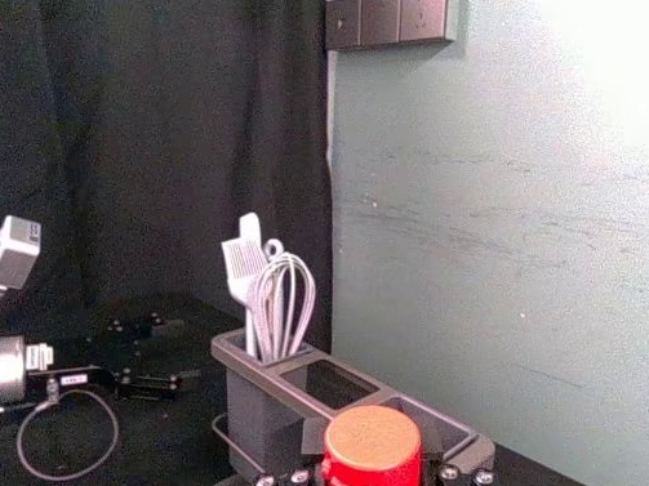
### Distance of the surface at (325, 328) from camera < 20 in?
no

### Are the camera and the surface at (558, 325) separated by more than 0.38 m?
yes

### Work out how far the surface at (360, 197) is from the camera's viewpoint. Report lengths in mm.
Depth: 1025 mm.

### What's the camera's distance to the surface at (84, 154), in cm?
Roughly 83.2 cm from the viewpoint.

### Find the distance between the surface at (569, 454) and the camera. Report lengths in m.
Looks like 0.801 m.

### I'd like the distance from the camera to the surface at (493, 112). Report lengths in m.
Looks like 0.803 m.

